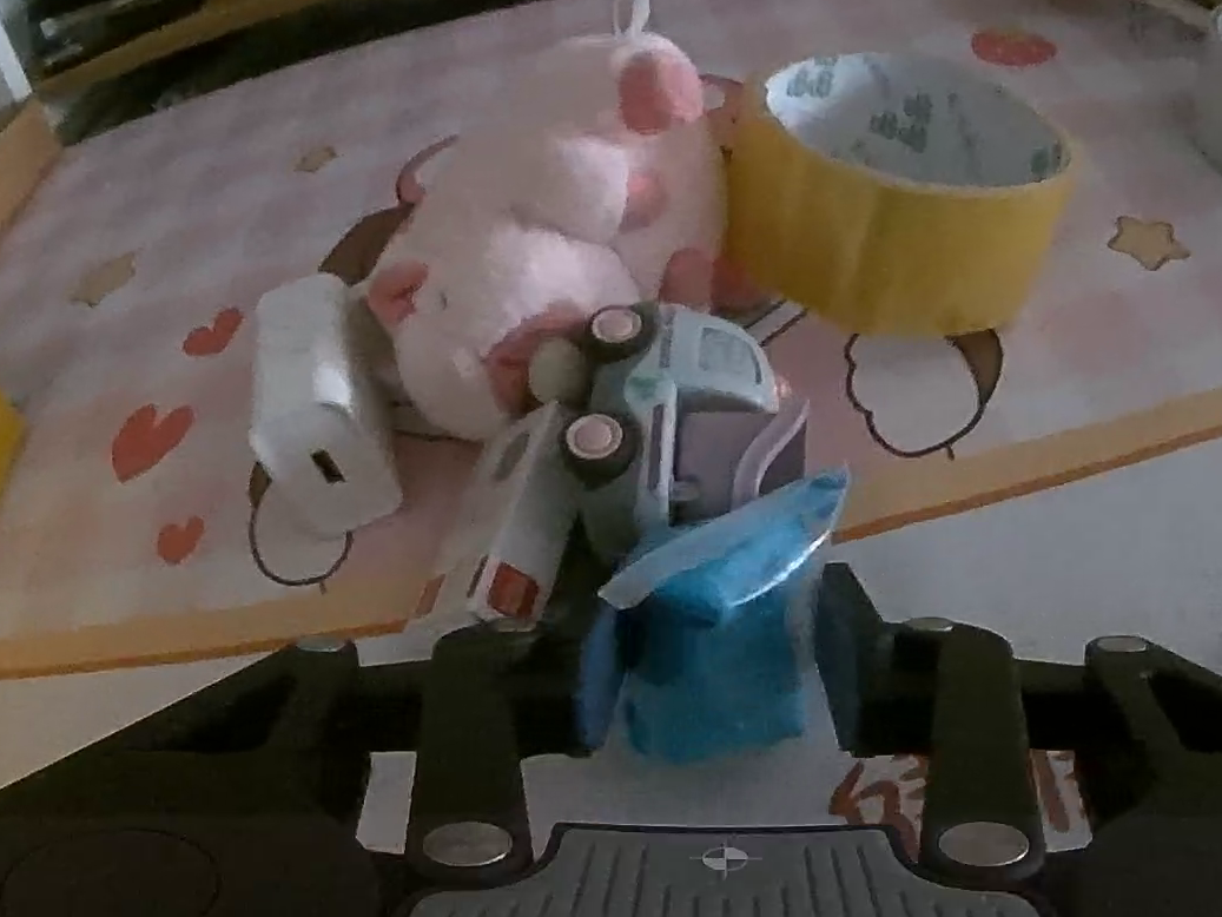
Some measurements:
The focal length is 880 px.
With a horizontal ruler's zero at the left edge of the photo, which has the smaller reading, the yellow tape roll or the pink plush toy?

the pink plush toy

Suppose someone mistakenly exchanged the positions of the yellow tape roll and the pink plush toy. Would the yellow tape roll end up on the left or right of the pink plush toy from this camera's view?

left

